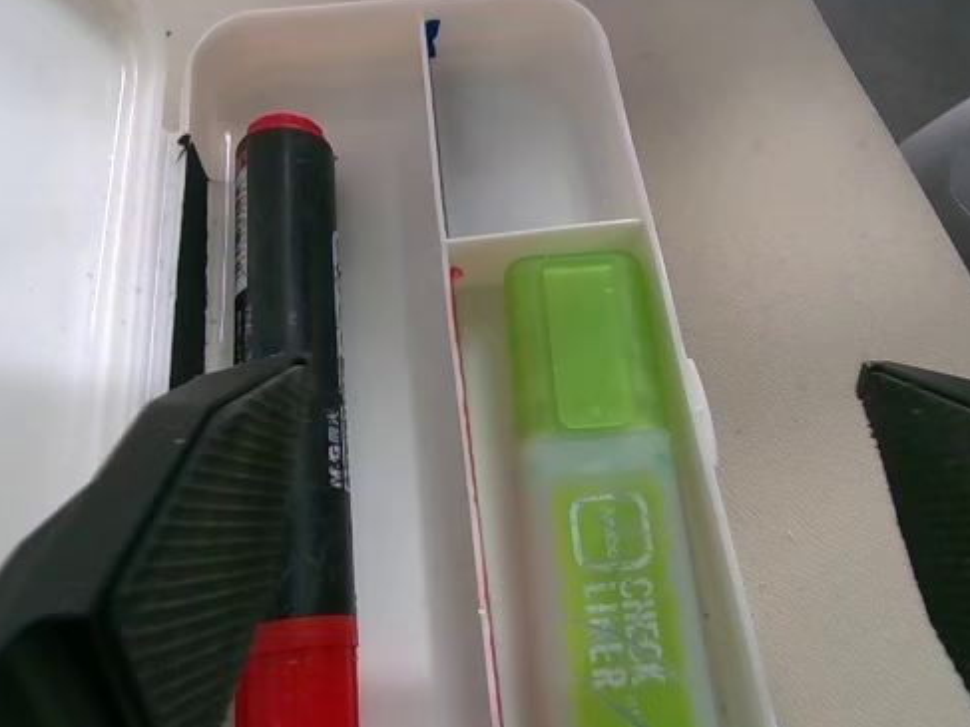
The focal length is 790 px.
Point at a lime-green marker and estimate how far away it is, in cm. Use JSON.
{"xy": [622, 694], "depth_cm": 12.6}
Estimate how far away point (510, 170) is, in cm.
18.8
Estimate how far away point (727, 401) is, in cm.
16.6
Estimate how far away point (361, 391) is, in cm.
15.2
